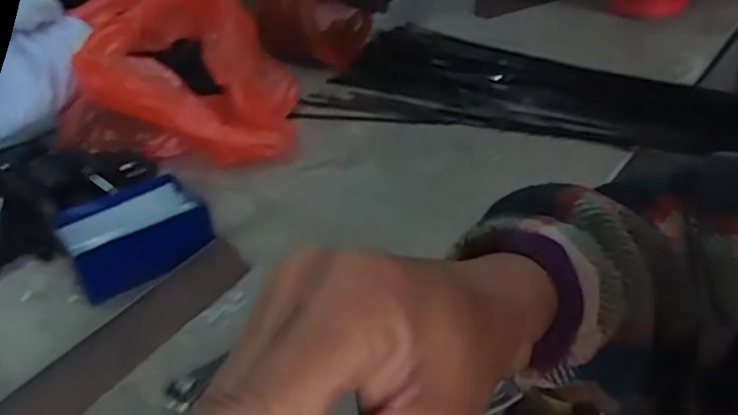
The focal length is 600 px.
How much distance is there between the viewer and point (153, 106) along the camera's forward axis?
25.38 inches

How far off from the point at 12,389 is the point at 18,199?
0.215 meters

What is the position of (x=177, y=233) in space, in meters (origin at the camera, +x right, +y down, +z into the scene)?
(-0.156, 0.022, 0.487)

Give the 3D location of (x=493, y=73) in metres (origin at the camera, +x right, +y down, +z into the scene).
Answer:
(0.166, -0.180, 0.799)

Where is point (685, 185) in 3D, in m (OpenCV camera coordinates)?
(0.159, -0.011, 0.300)

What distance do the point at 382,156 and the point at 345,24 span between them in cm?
30.7

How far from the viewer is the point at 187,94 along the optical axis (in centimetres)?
64.9

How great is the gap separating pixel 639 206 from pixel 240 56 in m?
0.552

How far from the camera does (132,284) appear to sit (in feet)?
1.553

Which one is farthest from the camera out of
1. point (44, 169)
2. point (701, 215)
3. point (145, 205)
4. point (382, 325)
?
point (44, 169)

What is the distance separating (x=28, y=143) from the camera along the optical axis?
0.737m

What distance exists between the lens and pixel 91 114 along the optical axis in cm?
68.5

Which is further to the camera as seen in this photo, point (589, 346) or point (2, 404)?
point (2, 404)

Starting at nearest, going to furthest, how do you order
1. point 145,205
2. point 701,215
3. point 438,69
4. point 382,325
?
point 382,325
point 701,215
point 145,205
point 438,69

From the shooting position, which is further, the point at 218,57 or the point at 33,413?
the point at 218,57

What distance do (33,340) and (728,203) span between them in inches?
17.38

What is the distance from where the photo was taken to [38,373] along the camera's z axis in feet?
1.305

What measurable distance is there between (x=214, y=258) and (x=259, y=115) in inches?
9.96

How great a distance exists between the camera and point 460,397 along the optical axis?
149 millimetres

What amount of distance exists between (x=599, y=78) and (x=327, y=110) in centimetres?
35.7

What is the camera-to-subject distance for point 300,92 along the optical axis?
2.736 ft

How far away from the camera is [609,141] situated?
0.635 m

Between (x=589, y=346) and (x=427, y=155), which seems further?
(x=427, y=155)
